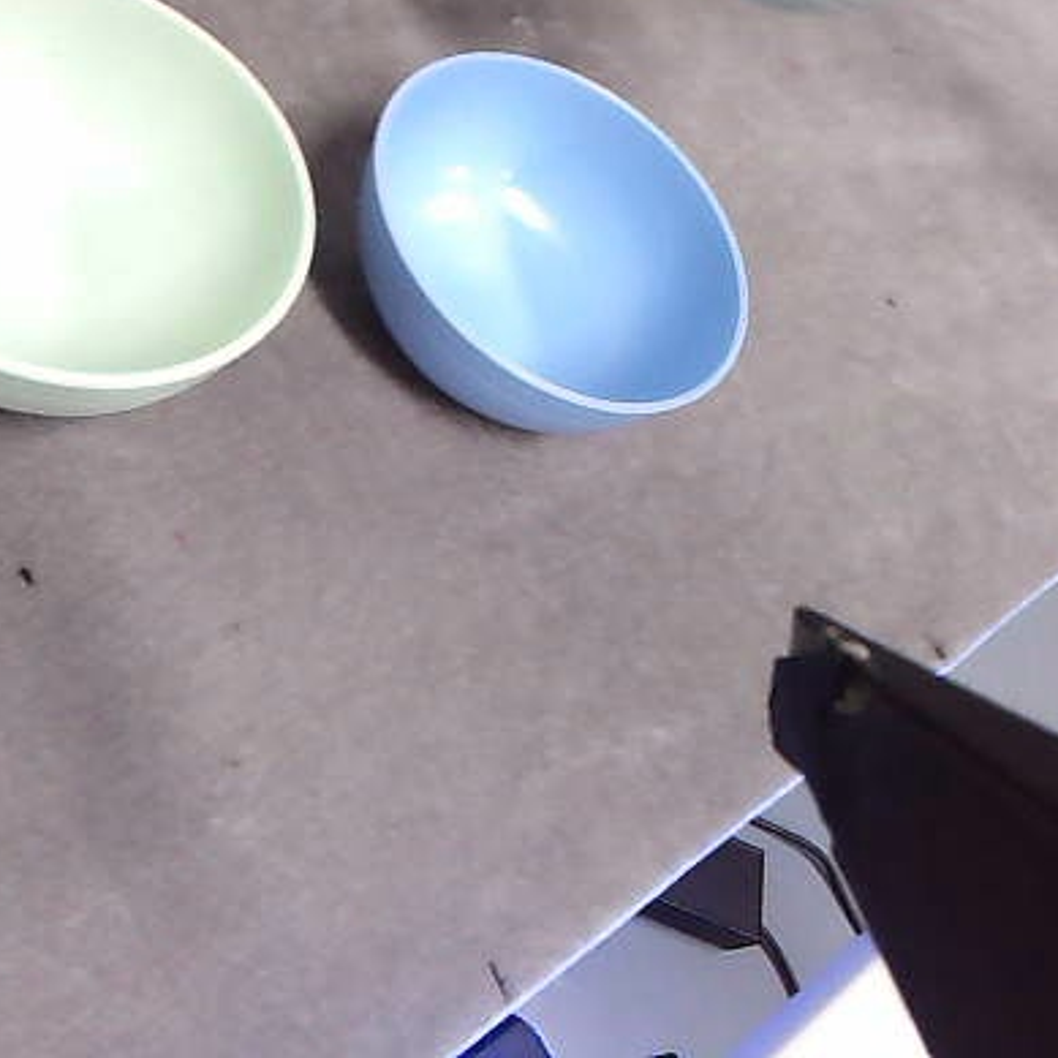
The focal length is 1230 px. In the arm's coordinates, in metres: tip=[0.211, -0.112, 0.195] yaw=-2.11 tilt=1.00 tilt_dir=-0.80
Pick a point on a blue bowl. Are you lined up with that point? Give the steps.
Blue bowl: at (550, 257)
Spot straight below the gripper: (50, 966)
Gap right in the picture ~ 0.142 m
Gap up in the picture ~ 0.242 m
Picture right, in the arm's axes = (cos(yaw), sin(yaw)) = (cos(-2.11), sin(-2.11)) = (-0.513, -0.858)
Picture up, in the arm's axes = (-sin(yaw), cos(yaw)) = (0.858, -0.513)
Move = gap right * picture right + gap up * picture up = 0.142 * (-0.513, -0.858) + 0.242 * (0.858, -0.513) = (0.135, -0.246) m
Goal = tip + move = (0.211, -0.112) + (0.135, -0.246) = (0.346, -0.358) m
Distance to move = sqrt(0.135**2 + (-0.246)**2) = 0.281 m
Lined up (within 0.02 m)? 0.281 >= 0.02, so no
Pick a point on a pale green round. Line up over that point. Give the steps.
Pale green round: at (50, 189)
Spot straight below the gripper: (50, 966)
Gap right in the picture ~ -0.034 m
Gap up in the picture ~ 0.212 m
Picture right, in the arm's axes = (cos(yaw), sin(yaw)) = (cos(-2.11), sin(-2.11)) = (-0.513, -0.858)
Picture up, in the arm's axes = (-sin(yaw), cos(yaw)) = (0.858, -0.513)
Move = gap right * picture right + gap up * picture up = -0.034 * (-0.513, -0.858) + 0.212 * (0.858, -0.513) = (0.199, -0.080) m
Goal = tip + move = (0.211, -0.112) + (0.199, -0.080) = (0.410, -0.192) m
Distance to move = sqrt(0.199**2 + (-0.080)**2) = 0.214 m
Lined up already (within 0.02 m)? 0.214 >= 0.02, so no
